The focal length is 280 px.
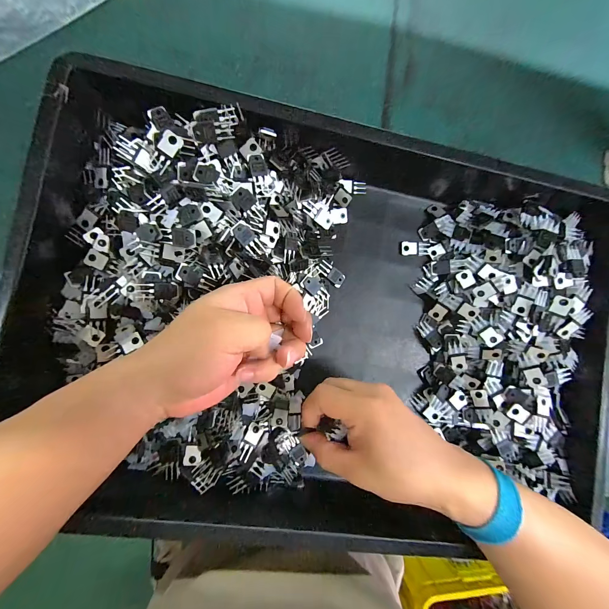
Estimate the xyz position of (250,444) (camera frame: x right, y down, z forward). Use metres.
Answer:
(-0.053, 0.137, 0.272)

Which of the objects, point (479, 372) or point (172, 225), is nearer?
point (172, 225)

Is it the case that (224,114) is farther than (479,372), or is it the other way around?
(479,372)

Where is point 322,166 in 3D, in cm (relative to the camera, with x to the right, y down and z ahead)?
(1.9, -14.3, 28.8)

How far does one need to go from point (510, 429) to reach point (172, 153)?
417 mm

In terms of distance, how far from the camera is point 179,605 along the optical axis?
0.792 ft

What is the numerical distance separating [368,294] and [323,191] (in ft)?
0.41

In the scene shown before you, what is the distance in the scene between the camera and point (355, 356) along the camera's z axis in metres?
0.31

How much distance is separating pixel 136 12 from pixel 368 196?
32.0cm

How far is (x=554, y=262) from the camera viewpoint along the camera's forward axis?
270 mm

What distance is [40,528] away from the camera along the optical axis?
0.571 feet

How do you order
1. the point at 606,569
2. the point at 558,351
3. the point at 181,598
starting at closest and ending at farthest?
the point at 606,569 → the point at 181,598 → the point at 558,351

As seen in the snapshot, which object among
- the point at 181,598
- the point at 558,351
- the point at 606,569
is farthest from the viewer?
the point at 558,351

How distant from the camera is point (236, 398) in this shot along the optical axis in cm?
26.5

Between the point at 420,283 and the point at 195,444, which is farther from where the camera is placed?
the point at 420,283

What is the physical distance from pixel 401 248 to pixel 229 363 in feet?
0.79

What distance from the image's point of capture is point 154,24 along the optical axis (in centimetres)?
30.6

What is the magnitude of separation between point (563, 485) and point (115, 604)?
1.838 ft

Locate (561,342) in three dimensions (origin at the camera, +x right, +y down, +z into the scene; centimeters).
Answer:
(25.6, 3.8, 27.9)

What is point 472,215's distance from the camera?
0.32 m

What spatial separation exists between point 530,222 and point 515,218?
15 mm

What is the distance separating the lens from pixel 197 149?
0.792ft

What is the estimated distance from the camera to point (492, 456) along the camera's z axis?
298 mm
